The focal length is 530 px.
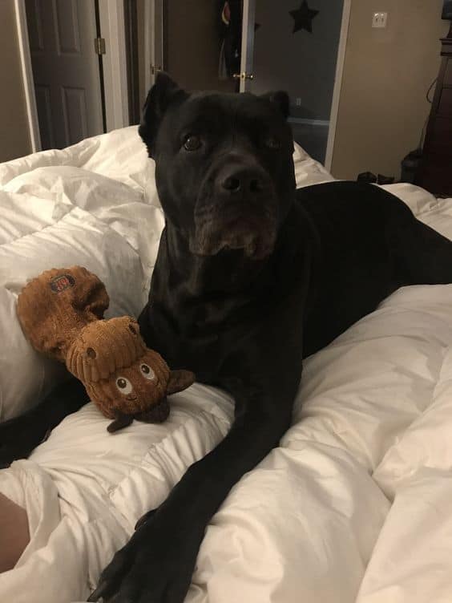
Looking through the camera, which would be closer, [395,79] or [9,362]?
[9,362]

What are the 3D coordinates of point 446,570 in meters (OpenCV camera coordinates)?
(0.24, 0.29, 0.56)

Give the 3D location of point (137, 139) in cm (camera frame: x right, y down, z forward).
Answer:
(-35, -63, 205)

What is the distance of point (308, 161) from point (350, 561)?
193cm

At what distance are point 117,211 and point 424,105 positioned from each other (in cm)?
318

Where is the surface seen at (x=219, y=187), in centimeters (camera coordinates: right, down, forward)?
(-1, -21, 95)

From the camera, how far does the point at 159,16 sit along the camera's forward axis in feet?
12.7

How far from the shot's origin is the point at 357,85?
404cm

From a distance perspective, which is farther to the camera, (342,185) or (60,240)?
(342,185)

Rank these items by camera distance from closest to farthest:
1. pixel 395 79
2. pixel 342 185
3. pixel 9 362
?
pixel 9 362 < pixel 342 185 < pixel 395 79

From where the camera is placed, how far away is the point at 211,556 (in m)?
0.68

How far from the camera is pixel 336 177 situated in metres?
4.39

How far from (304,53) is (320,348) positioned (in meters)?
7.67

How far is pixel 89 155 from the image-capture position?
6.68 ft

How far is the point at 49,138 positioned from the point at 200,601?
419 cm

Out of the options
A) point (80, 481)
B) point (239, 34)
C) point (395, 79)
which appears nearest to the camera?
point (80, 481)

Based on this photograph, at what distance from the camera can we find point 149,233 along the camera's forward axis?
5.26 ft

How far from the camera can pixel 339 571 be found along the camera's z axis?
62 centimetres

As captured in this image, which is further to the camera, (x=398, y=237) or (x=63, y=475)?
(x=398, y=237)

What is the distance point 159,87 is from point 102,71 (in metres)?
2.99

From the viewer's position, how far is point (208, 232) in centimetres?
98

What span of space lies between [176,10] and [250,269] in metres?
3.90

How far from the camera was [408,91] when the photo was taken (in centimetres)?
390
